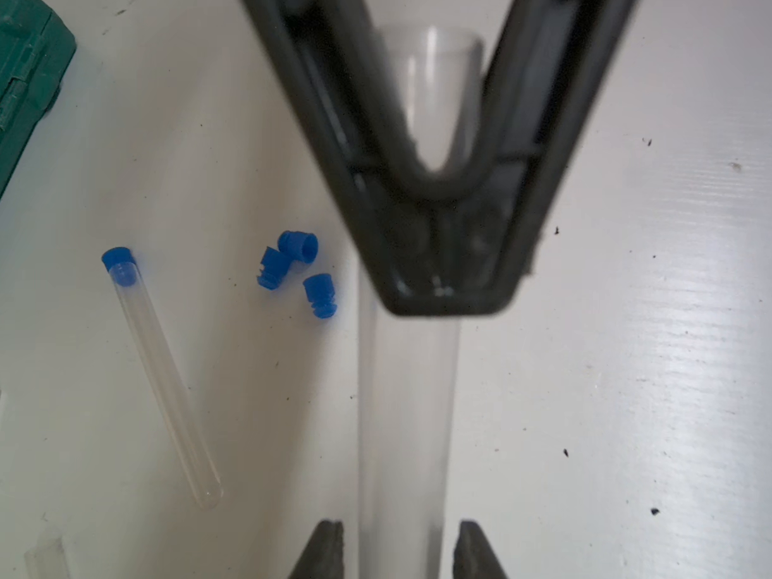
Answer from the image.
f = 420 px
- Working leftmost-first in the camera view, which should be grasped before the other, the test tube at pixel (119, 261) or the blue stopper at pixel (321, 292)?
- the test tube
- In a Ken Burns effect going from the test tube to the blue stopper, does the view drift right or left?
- right
